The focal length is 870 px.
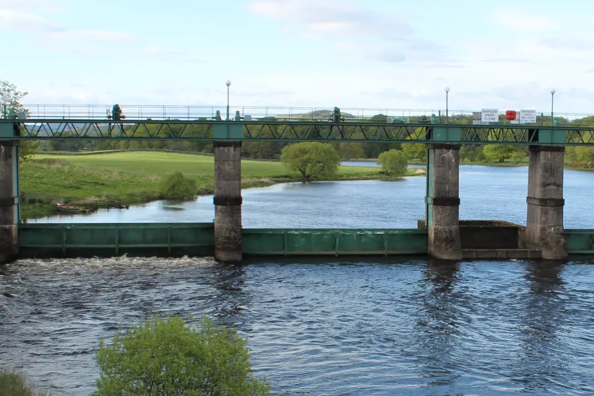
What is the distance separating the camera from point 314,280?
46.5 meters

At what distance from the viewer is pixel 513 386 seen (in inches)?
1017

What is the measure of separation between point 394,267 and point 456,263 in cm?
411

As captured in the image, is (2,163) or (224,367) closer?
(224,367)

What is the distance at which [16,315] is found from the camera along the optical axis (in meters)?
37.2

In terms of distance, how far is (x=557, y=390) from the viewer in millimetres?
25283

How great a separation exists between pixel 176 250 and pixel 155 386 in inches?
1483

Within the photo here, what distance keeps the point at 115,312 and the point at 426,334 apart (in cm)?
1316

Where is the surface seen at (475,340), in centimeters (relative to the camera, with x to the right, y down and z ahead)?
(675, 540, 3245)

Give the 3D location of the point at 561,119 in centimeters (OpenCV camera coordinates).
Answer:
(1674, -506, 5427)

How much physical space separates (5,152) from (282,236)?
1606cm

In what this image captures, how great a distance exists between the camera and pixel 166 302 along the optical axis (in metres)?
39.9

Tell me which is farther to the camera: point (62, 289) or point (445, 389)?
point (62, 289)

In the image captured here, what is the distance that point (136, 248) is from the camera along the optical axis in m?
53.8

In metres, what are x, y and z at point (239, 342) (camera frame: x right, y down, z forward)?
(-1.16, 2.96, 18.10)

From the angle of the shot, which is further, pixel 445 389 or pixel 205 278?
pixel 205 278

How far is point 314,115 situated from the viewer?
56.5 metres

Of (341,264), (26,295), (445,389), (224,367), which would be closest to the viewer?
(224,367)

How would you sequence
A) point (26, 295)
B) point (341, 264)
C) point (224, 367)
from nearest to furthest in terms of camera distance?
point (224, 367)
point (26, 295)
point (341, 264)

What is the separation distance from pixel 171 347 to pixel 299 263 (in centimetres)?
3512

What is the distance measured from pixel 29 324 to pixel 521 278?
2531cm

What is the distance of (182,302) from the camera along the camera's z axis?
131 ft

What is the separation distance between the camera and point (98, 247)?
53.8m
